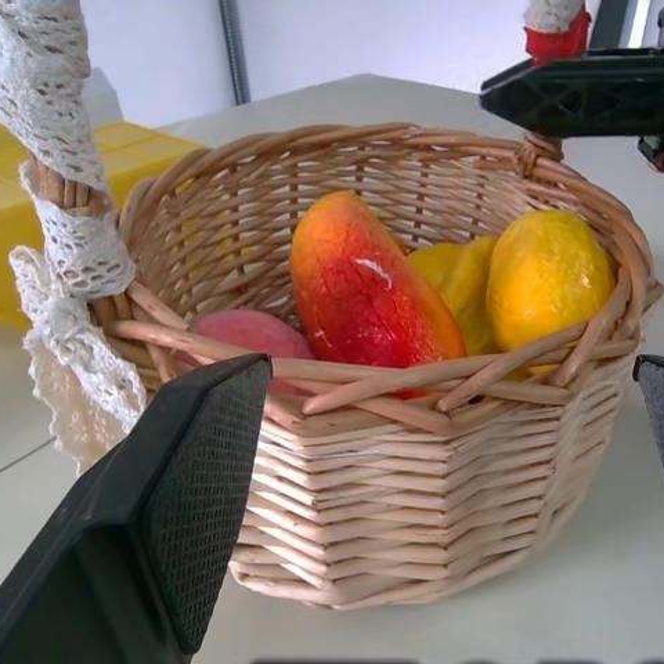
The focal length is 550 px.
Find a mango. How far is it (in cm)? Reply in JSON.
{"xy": [371, 311], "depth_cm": 19.7}
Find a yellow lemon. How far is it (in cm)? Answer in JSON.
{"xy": [549, 282], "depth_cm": 19.6}
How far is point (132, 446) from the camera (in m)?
0.067
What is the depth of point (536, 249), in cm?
20.2
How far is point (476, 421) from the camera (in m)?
0.133
